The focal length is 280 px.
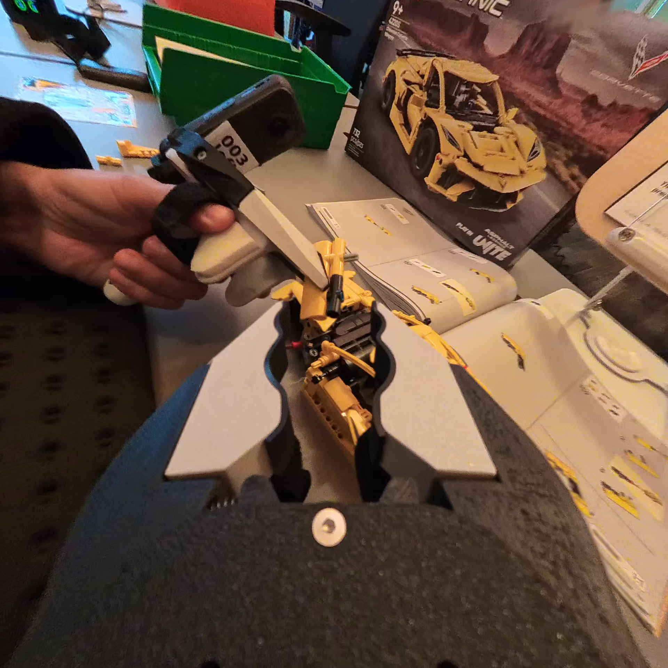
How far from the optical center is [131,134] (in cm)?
39.7

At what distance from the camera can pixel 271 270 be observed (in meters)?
0.184

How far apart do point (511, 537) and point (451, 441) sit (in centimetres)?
2.1

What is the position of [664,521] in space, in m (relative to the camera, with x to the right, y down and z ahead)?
(0.300, 0.170, 0.254)

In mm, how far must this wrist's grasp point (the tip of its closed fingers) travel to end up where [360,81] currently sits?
1285

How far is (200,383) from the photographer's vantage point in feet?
0.280

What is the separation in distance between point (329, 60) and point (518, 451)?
1.281 meters

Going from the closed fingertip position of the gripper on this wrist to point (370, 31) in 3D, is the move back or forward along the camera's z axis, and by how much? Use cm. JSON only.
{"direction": "forward", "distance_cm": 79.4}

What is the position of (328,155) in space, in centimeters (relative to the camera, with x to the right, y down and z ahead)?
(-1.0, -33.9, 53.3)

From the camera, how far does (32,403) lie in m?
0.161

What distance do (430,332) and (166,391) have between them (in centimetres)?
20.6

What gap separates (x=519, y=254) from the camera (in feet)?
1.350

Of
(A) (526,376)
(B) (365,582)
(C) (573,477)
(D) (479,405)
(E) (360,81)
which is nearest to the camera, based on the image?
(B) (365,582)

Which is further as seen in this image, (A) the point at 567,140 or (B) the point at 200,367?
(A) the point at 567,140

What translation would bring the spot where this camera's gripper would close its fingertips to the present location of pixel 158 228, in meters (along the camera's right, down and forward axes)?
(-0.096, -0.043, 0.002)

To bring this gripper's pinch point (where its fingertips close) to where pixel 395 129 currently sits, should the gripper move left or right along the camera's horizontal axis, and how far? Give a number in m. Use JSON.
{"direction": "right", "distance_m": 0.103}

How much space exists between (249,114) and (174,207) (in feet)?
0.371

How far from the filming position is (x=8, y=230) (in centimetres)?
18.3

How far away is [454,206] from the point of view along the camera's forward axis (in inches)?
17.58

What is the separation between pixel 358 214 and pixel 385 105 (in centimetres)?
21.2

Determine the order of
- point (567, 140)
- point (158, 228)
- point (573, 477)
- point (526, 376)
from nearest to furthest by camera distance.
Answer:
point (158, 228)
point (573, 477)
point (526, 376)
point (567, 140)

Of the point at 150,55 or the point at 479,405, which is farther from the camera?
the point at 150,55

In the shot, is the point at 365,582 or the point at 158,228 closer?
the point at 365,582

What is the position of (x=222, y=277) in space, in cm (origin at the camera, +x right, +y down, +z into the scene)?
(-6.2, -3.2, 15.7)

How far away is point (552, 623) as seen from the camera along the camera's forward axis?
0.130 feet

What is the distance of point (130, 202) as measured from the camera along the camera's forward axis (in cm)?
16.9

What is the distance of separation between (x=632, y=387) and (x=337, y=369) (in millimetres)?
407
